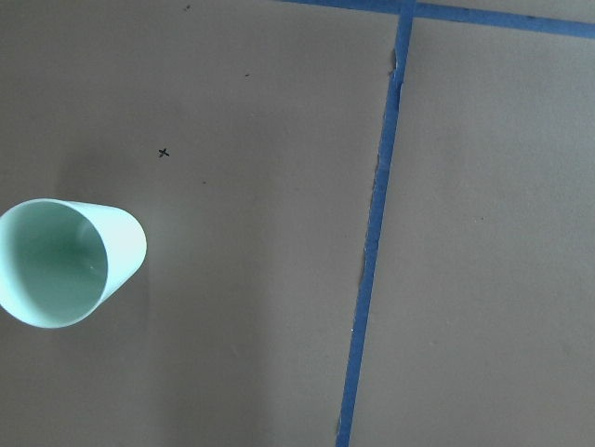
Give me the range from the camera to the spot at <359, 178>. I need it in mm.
319 mm
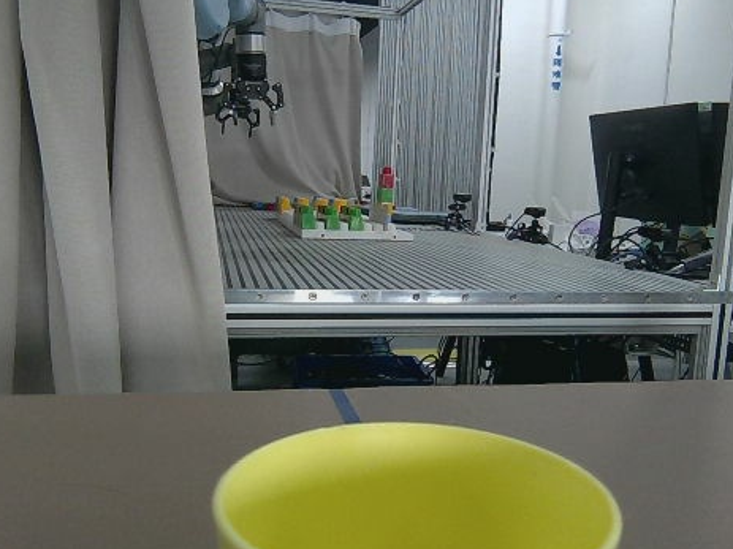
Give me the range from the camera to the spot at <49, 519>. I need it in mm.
309 mm
